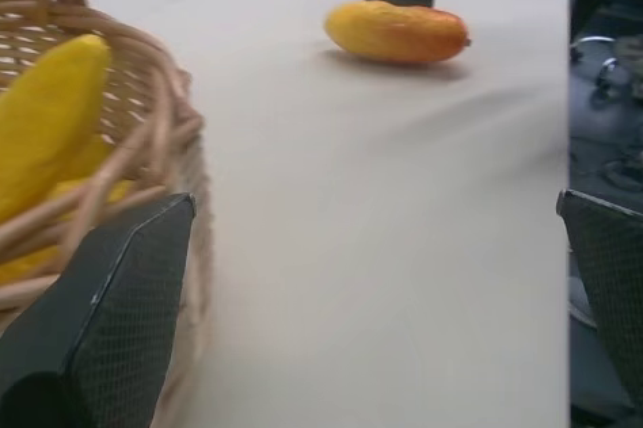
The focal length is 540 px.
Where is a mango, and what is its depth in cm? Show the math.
Location: (376, 30)
Edge pixels: (324, 23), (468, 43)
Span in the image = sqrt((468 - 324)**2 + (43 - 23)**2) = 145 px
Real span ~ 11.4 cm
Distance from the camera = focal length * real span / span in the image = 540 * 11.4 / 145 = 42.5 cm
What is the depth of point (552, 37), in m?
0.515
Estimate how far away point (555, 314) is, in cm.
22.8
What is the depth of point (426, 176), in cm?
30.7
